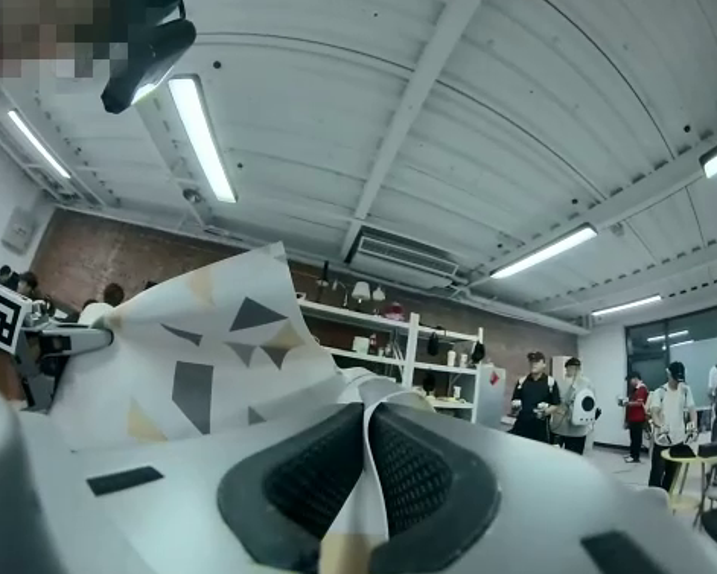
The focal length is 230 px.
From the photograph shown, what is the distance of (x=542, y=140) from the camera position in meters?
1.248

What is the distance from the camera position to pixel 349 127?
1.560m

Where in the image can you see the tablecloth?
(204, 344)

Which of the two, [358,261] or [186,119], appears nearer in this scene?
[186,119]

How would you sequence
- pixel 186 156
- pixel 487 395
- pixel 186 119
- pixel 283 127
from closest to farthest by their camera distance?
1. pixel 186 119
2. pixel 283 127
3. pixel 186 156
4. pixel 487 395

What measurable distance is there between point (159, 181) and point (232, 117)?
1.749 metres

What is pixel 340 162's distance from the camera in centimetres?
190.7

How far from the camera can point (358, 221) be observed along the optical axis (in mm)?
2337

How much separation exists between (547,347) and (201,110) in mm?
6035

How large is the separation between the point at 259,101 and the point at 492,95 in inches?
62.99

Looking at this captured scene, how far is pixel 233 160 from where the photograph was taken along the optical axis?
2.008 meters

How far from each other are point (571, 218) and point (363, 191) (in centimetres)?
214.6

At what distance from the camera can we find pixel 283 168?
2.063m

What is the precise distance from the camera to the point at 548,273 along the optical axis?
2.855 m

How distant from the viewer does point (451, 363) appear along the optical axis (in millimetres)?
2691

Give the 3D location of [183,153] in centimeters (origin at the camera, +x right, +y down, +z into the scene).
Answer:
(-181.6, -139.6, 192.1)

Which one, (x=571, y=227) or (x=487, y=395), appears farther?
(x=487, y=395)

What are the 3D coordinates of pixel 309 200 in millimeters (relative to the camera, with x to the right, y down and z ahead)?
(-540, -961, 2482)
